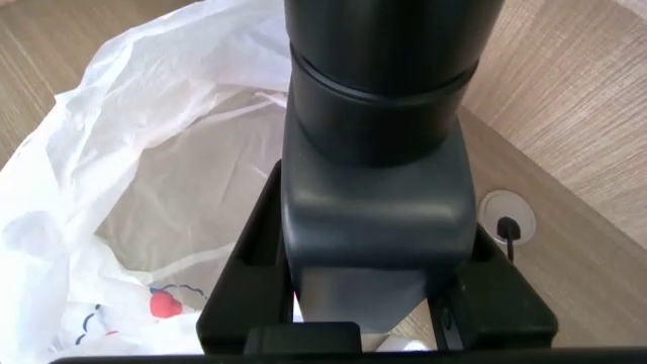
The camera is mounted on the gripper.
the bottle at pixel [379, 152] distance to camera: 2.6 inches
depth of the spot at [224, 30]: 9.9 inches
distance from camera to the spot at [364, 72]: 2.0 inches
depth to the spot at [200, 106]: 12.5 inches
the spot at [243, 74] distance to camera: 11.6 inches
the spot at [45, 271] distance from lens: 7.9 inches
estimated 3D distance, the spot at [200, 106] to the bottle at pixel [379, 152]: 11.5 inches
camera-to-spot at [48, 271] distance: 8.0 inches
